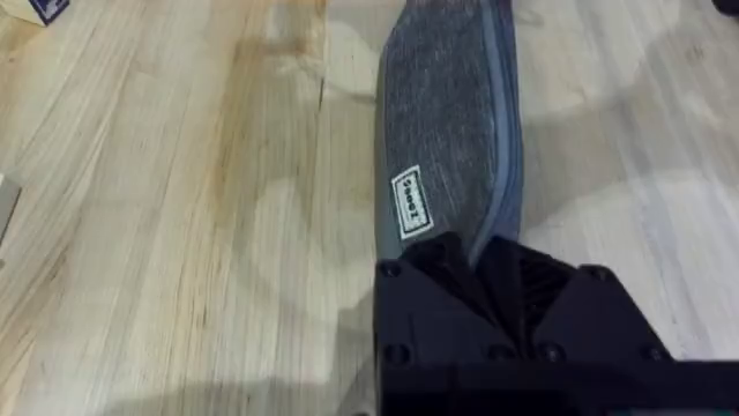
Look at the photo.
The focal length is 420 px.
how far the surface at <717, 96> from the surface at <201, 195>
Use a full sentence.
The segment joining the surface at <717, 96> and the surface at <201, 195> has a length of 42 cm.
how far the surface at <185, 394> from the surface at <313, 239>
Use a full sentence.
The segment joining the surface at <185, 394> and the surface at <313, 239> has a length of 11 cm.
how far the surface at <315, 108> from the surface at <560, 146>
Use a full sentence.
The segment joining the surface at <315, 108> and the surface at <560, 146> has a length of 18 cm.
